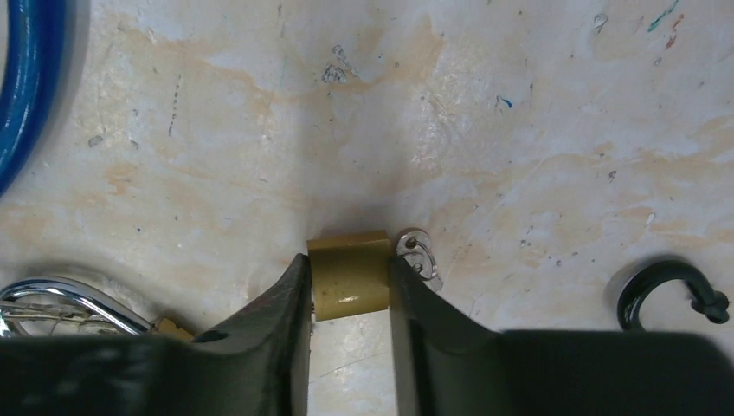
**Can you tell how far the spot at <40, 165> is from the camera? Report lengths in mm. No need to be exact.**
131 millimetres

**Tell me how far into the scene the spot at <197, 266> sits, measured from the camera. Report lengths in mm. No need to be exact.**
156 millimetres

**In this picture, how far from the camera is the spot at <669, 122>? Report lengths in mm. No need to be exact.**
132 millimetres

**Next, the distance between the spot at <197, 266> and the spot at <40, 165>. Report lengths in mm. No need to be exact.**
65 millimetres

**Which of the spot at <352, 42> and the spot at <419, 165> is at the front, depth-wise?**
the spot at <352, 42>

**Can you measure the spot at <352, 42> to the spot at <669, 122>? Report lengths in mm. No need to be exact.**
115 millimetres

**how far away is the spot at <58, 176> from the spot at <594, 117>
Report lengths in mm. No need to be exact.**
192 millimetres

